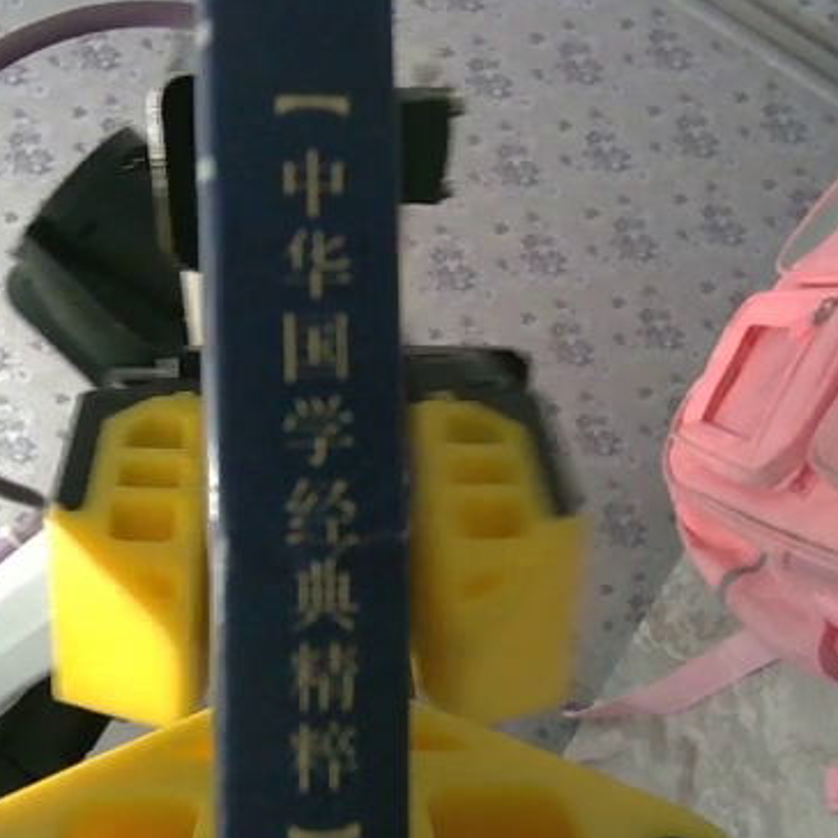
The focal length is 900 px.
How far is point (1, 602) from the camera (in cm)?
39.8
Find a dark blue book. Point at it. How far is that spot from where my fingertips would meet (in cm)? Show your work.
Where the fingertips would meet: pixel (312, 742), depth ≈ 9.3 cm
Dark blue book: pixel (295, 88), depth ≈ 4.8 cm
Ahead = object depth - fingertip depth = 4.8 - 9.3 = -4.5 cm
Right of the fingertips ≈ -0.1 cm
Down from the fingertips ≈ -5.2 cm
Distance = √(ahead² + right² + down²) = √((-4.5)² + (-0.1)² + (-5.2)²) = 6.9 cm
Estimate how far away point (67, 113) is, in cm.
83.3
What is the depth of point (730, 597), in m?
0.506
